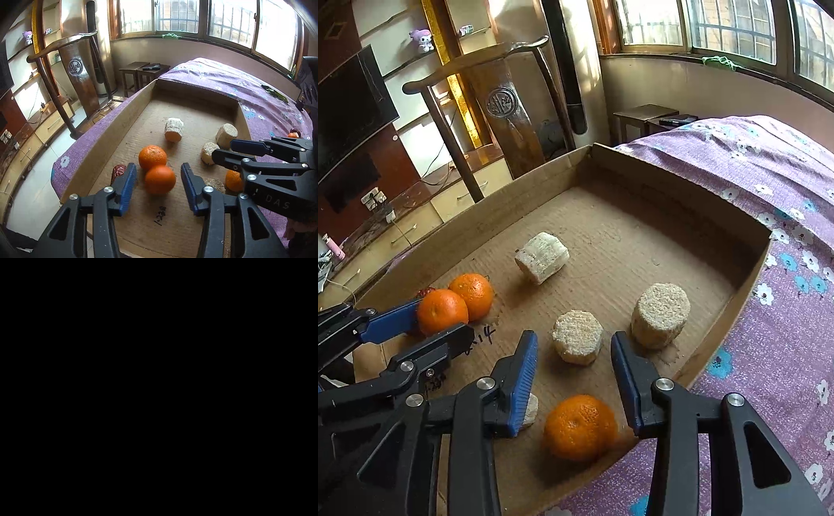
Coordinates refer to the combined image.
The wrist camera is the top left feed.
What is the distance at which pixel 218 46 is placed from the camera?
0.943m

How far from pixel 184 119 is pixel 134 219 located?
0.187 meters

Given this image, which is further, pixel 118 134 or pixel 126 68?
pixel 126 68

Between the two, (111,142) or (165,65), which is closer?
(111,142)

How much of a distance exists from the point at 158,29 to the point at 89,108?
57.88 inches

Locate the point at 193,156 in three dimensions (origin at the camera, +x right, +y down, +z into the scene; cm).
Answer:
(5.0, 3.3, 17.2)

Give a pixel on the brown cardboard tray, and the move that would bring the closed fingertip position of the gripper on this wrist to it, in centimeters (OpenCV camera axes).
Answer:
[159, 215], offset (0.0, 5.7, -1.5)

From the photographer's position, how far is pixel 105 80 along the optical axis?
2.297 ft

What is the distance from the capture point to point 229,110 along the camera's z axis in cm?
24.8

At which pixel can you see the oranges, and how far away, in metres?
(160,179), 0.112 metres

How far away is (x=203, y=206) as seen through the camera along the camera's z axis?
0.211 ft

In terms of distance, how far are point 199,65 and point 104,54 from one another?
1491mm

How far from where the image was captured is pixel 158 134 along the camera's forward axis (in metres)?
0.199

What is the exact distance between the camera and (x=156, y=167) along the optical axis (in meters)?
0.136

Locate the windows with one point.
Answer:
(179,18)

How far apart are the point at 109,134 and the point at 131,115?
0.198ft

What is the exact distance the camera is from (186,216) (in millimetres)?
114

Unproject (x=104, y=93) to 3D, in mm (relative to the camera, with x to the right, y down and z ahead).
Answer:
(-853, -631, 1722)

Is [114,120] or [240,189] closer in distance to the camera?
[240,189]

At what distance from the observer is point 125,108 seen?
0.188 metres
